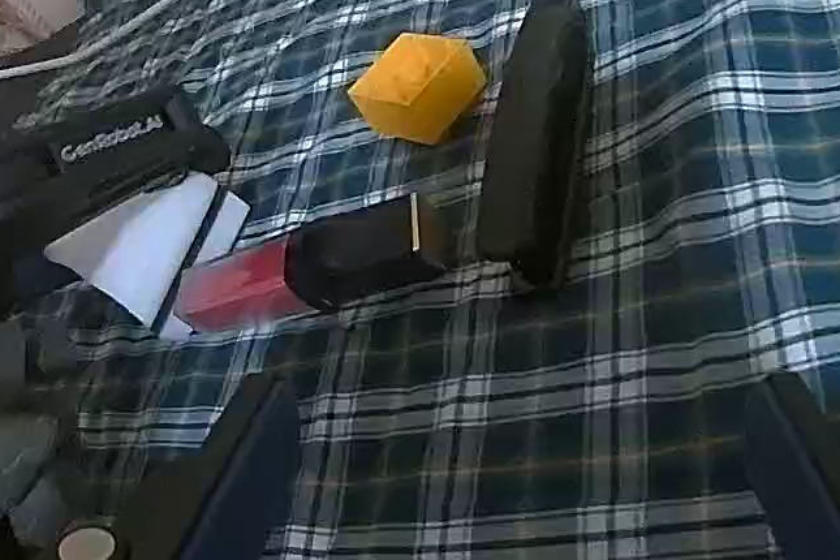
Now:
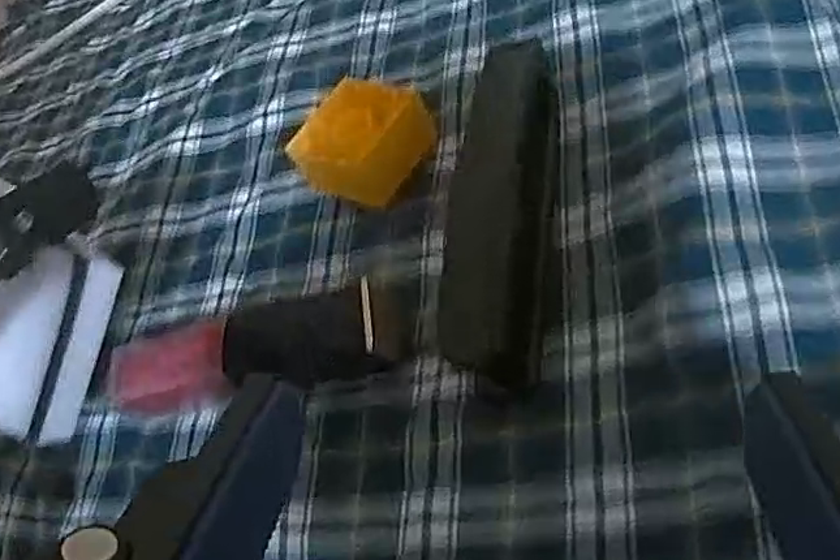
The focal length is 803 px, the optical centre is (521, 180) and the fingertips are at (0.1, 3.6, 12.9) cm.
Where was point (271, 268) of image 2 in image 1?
[332, 201]
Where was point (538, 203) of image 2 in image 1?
[571, 132]
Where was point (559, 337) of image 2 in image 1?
[585, 245]
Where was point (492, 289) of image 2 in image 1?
[526, 199]
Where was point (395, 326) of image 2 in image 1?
[440, 239]
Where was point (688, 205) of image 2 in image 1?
[701, 127]
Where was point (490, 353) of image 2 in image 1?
[524, 245]
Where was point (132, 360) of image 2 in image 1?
[200, 282]
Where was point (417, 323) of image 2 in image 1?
[459, 240]
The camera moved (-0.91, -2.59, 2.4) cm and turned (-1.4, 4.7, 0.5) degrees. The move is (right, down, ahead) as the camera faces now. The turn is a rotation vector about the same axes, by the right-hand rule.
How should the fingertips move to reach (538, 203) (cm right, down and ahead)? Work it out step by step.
Match in image 1: (571, 132)
Lens distortion: small
Corrected for the turn = (571, 132) rotated by (1.4, -4.7, -0.5) degrees = (505, 112)
Parallax in y = 112 - 203 = -91 px
Pixels from centre = 112 - 180 = -68 px
Depth = (focal length * move down - pixels from centre * move ahead) / parallax = (803 * (-2.59) - (-68) * 2.4) / (-91) = (-2079.77 - (-163.2)) / (-91) = -1916.57 / (-91) = 21.1 cm
Right of the camera = (x - centre x) * depth / focal length = (538 - 521) * 21.1 / 803 = 0.4 cm
Down from the camera = (y - centre y) * depth / focal length = (203 - 180) * 21.1 / 803 = 0.6 cm
Offset = (right, down, depth) - fingertips = (0.4, 0.6, 21.1) - (0.1, 3.6, 12.9) = (0.3, -3.0, 8.2) cm
Between the fingers? no
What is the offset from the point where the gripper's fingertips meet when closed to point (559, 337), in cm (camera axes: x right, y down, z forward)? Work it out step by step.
Match in image 1: (585, 245)
Lens distortion: small
Corrected for the turn = (585, 245) rotated by (1.4, -4.7, -0.5) degrees = (519, 225)
Parallax in y = 225 - 337 = -112 px
Pixels from centre = 225 - 180 = 45 px
Depth = (focal length * move down - pixels from centre * move ahead) / parallax = (803 * (-2.59) - 45 * 2.4) / (-112) = (-2079.77 - 108) / (-112) = -2187.77 / (-112) = 19.5 cm
Right of the camera = (x - centre x) * depth / focal length = (559 - 521) * 19.5 / 803 = 0.9 cm
Down from the camera = (y - centre y) * depth / focal length = (337 - 180) * 19.5 / 803 = 3.8 cm
Offset = (right, down, depth) - fingertips = (0.9, 3.8, 19.5) - (0.1, 3.6, 12.9) = (0.8, 0.2, 6.6) cm
Between the fingers? no
